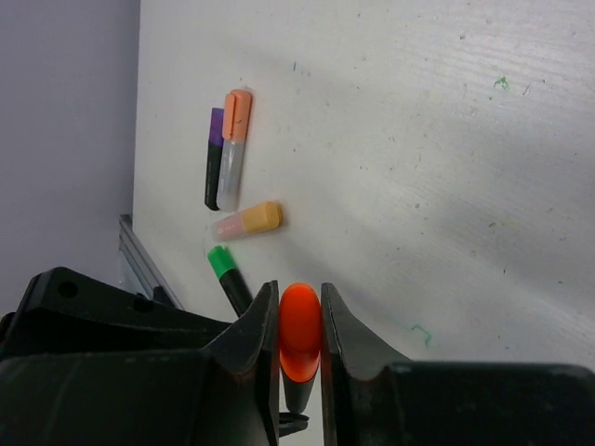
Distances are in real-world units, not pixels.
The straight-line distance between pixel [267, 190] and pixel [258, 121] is 0.062 m.
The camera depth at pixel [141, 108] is 0.543 m.
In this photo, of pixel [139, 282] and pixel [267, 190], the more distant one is pixel [139, 282].
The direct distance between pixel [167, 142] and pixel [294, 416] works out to 0.417 m.
